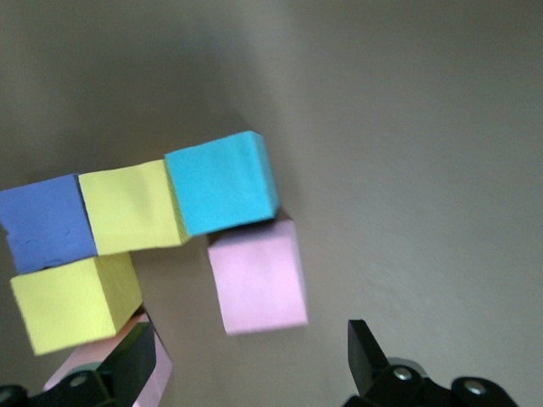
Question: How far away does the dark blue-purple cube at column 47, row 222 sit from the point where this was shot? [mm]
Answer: Approximately 224 mm.

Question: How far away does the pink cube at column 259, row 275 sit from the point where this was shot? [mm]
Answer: Approximately 224 mm.

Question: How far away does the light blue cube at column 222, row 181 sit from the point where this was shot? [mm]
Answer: Approximately 212 mm.

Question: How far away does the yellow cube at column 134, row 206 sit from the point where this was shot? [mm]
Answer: Approximately 220 mm.

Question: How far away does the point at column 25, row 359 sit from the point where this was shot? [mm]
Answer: Approximately 315 mm.

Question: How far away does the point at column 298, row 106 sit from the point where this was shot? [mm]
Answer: Approximately 261 mm.

